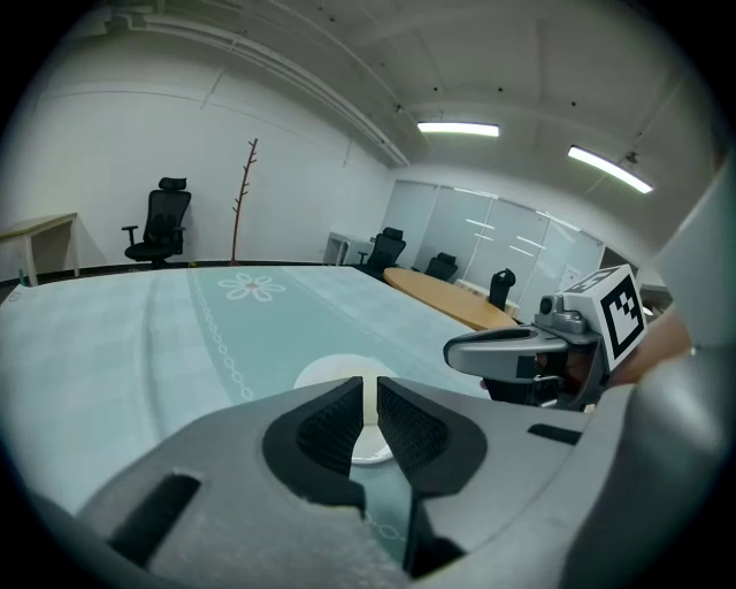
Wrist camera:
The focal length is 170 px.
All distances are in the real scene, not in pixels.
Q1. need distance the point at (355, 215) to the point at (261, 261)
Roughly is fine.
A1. 215 cm

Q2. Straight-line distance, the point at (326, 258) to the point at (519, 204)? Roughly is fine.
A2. 387 cm

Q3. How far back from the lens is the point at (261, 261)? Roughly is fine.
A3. 259 cm

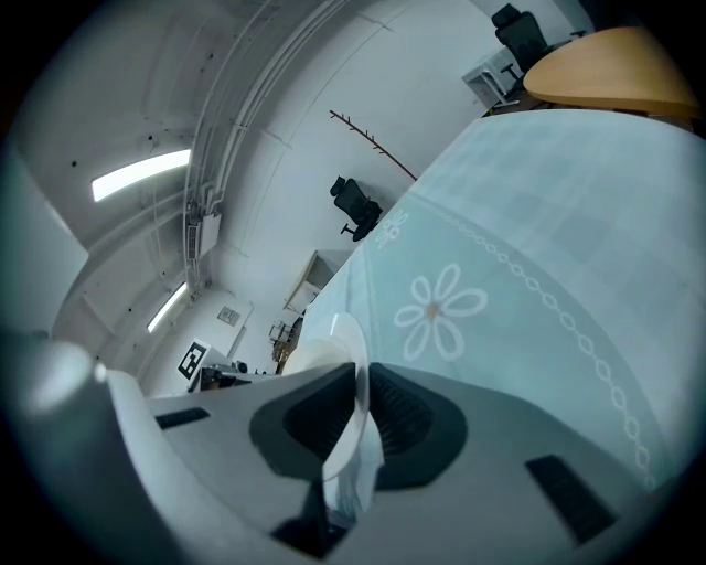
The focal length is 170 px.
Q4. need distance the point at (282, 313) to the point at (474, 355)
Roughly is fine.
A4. 522 cm

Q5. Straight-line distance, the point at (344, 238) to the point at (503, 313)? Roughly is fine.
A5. 314 cm

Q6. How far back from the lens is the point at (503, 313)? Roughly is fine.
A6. 14 cm

